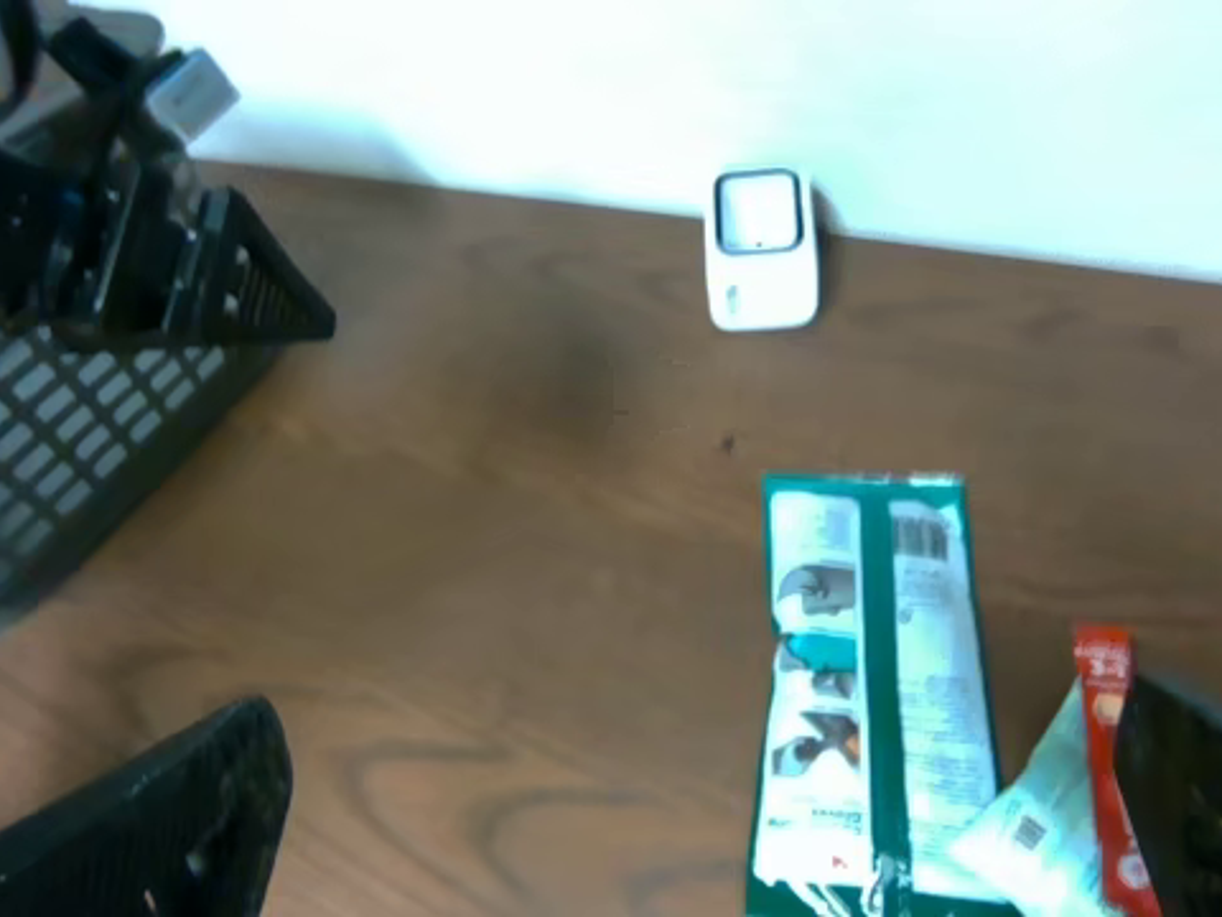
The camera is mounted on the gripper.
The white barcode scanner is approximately 0.088 metres in width.
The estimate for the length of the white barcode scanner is 0.134 metres.
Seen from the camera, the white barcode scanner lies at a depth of 0.677 metres.
